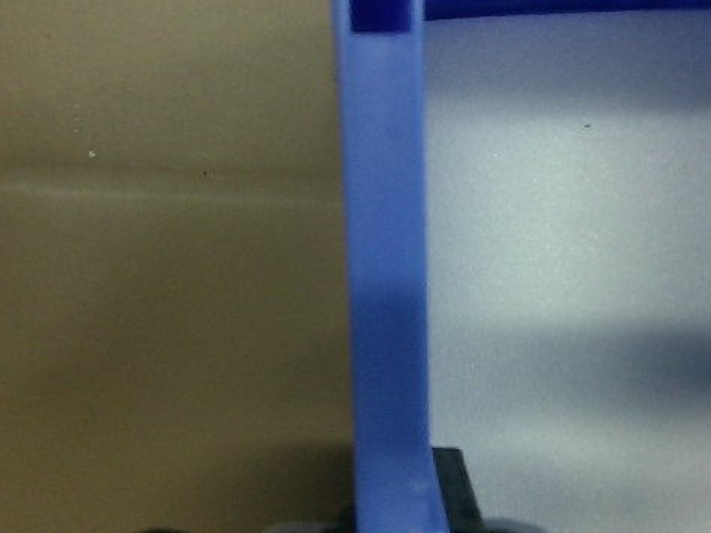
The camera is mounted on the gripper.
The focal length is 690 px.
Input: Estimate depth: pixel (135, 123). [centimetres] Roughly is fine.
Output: approx. 23 centimetres
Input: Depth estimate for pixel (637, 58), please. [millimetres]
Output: approx. 204 millimetres
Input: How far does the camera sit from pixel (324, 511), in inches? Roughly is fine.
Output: approx. 11 inches
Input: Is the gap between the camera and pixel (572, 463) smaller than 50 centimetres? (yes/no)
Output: yes
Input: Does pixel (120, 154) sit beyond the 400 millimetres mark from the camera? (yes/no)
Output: no
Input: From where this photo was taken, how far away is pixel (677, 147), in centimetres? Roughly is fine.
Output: approx. 21 centimetres
